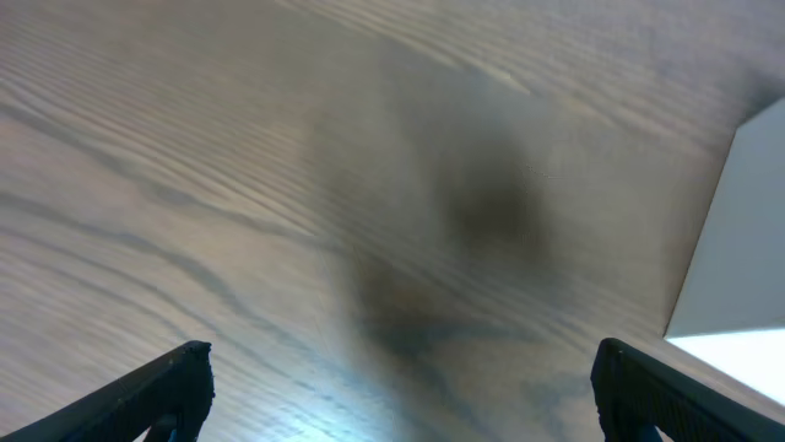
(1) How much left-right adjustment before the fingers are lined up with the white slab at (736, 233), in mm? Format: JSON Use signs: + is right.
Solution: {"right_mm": 216}
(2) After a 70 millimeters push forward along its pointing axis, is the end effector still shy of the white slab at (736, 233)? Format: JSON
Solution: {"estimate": true}
